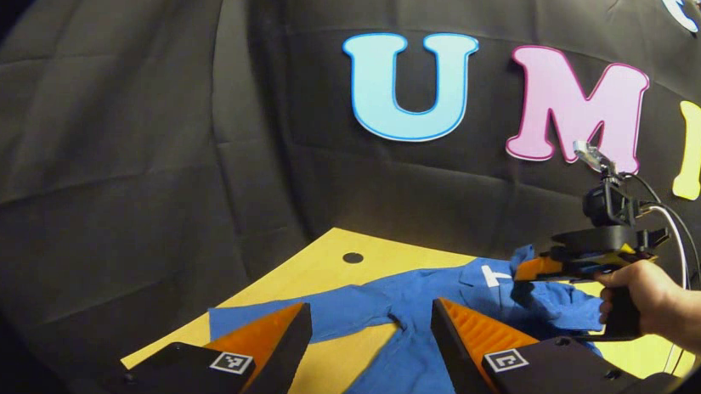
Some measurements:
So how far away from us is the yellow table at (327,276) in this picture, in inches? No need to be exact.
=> 23 inches.
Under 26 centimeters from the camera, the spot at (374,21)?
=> No.
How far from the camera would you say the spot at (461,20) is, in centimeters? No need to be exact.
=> 46 centimeters.
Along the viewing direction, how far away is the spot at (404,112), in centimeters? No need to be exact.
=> 62 centimeters.
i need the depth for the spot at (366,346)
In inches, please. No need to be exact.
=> 14 inches.
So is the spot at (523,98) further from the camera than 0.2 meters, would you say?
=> Yes.
